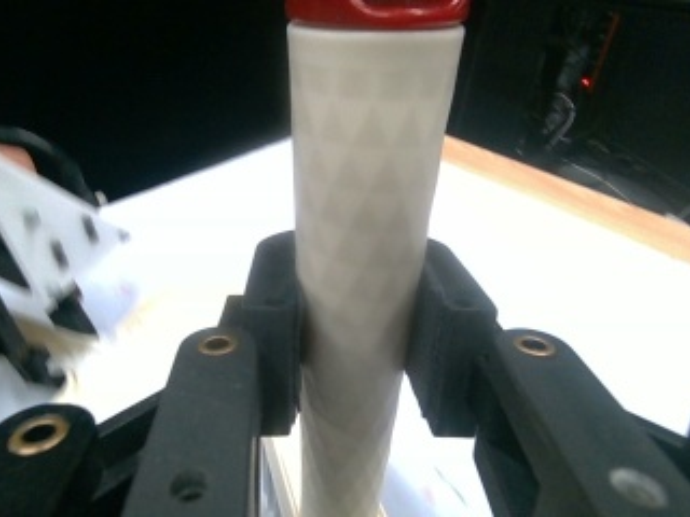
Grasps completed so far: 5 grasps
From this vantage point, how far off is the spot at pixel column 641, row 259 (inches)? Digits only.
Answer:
16
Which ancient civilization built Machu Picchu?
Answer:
The Inca
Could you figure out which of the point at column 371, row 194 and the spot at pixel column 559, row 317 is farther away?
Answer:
spot at pixel column 559, row 317
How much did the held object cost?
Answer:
I can't tell its price from the photo.
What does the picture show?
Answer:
A dark two-fingered gripper holds a whitish cylindrical object with a triangle pattern and a red top, above a bright white surface.
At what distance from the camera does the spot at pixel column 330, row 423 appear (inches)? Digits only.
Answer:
4
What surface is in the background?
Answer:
A bright white tabletop
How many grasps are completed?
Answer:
5 grasps
